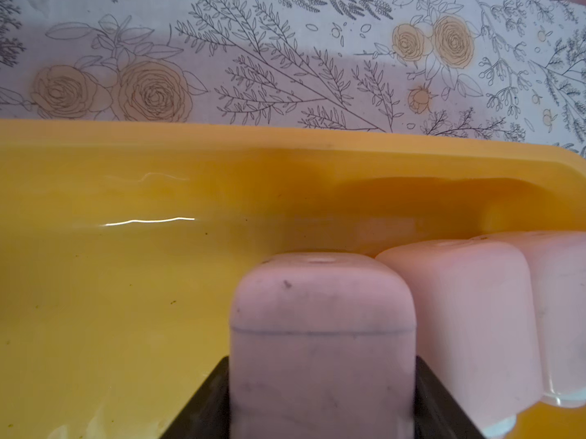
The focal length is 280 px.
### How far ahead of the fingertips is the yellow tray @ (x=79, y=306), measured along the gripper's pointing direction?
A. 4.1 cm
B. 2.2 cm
A

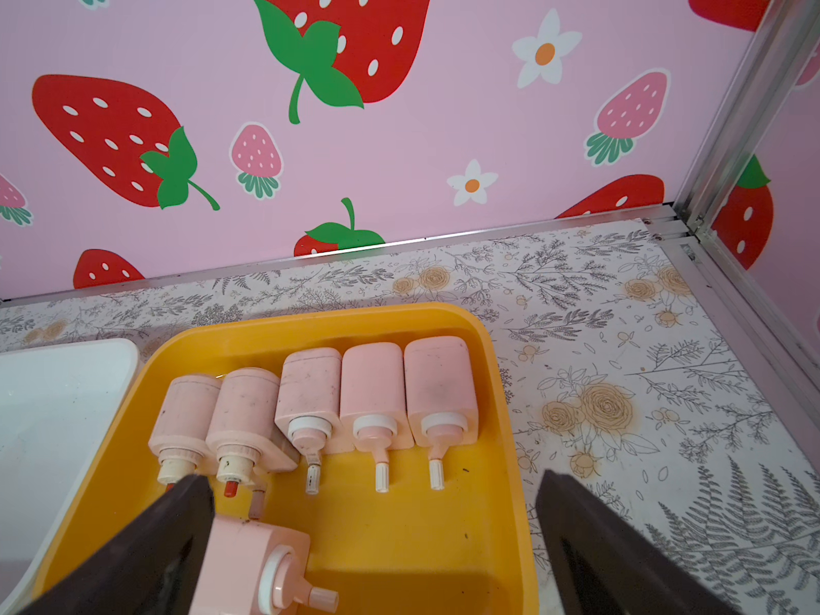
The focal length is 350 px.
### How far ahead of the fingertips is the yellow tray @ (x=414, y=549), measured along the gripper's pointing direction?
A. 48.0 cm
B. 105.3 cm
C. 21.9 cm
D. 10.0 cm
D

